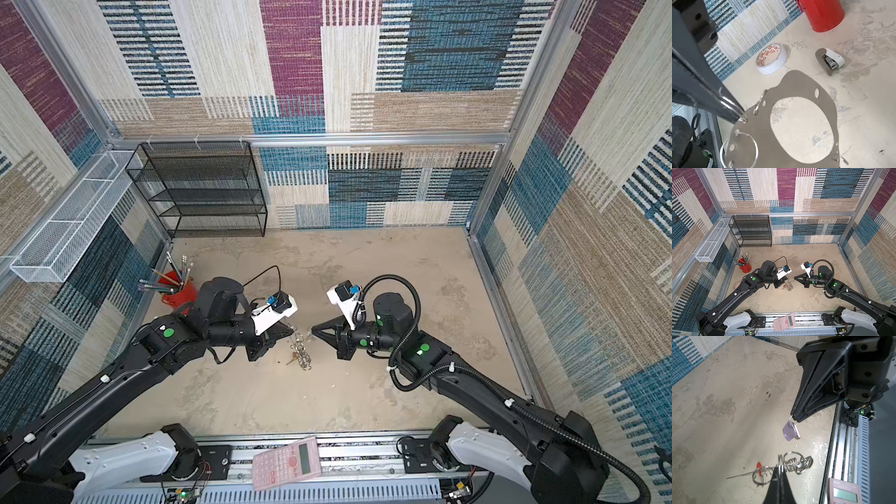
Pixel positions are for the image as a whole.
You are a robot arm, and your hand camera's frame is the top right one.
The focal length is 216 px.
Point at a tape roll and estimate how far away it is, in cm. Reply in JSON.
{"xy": [771, 58], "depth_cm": 57.2}
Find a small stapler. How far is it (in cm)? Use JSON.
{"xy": [830, 59], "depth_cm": 45.4}
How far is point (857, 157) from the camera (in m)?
0.33
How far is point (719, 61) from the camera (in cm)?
73.1
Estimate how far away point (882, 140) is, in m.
0.32
